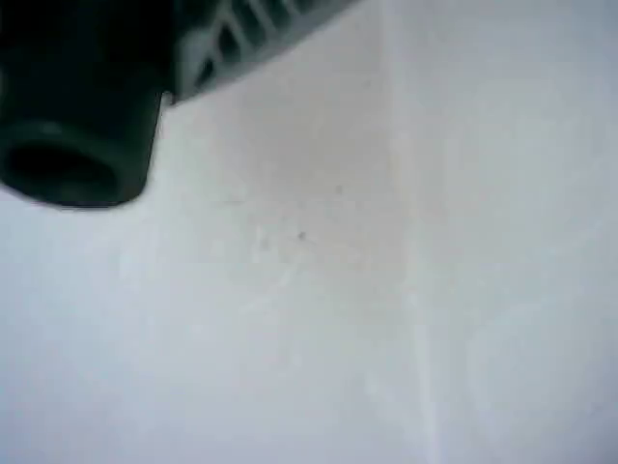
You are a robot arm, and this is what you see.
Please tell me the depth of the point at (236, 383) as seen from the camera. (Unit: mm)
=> I'd estimate 239 millimetres.
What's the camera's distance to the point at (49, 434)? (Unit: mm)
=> About 247 millimetres from the camera.
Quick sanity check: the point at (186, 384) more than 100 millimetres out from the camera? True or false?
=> True
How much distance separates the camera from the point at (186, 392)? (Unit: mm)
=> Close to 242 millimetres.
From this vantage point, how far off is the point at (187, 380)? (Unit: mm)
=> Around 244 millimetres.
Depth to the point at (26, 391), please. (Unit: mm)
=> 257 millimetres from the camera.
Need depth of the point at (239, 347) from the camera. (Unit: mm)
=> Estimated at 245 millimetres.
